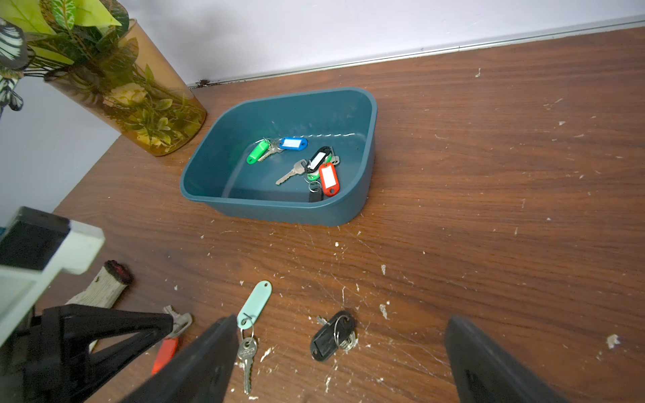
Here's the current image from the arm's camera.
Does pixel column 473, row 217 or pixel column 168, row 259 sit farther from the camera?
pixel column 168, row 259
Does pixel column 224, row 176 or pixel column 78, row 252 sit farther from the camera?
pixel column 224, row 176
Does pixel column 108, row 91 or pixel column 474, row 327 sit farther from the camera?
pixel column 108, row 91
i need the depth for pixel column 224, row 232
33 centimetres
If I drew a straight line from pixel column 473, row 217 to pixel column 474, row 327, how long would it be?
19 centimetres
